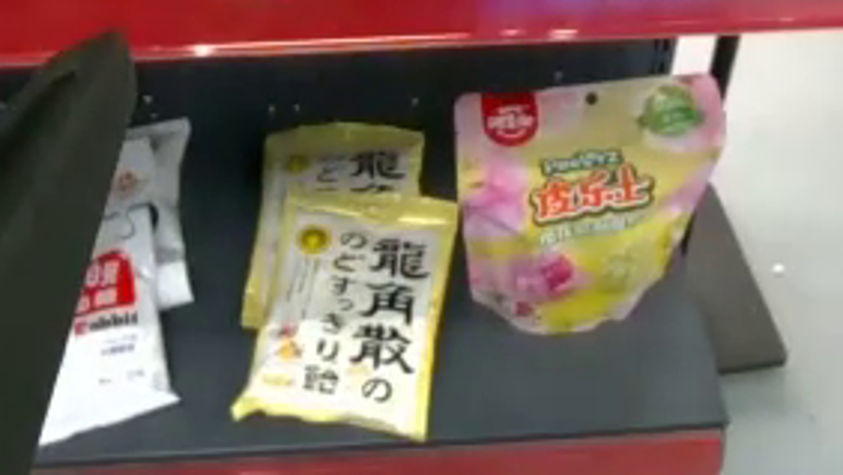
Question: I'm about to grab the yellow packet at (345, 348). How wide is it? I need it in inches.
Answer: About 4.7 inches

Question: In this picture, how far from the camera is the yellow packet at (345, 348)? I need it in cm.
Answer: About 70.6 centimeters

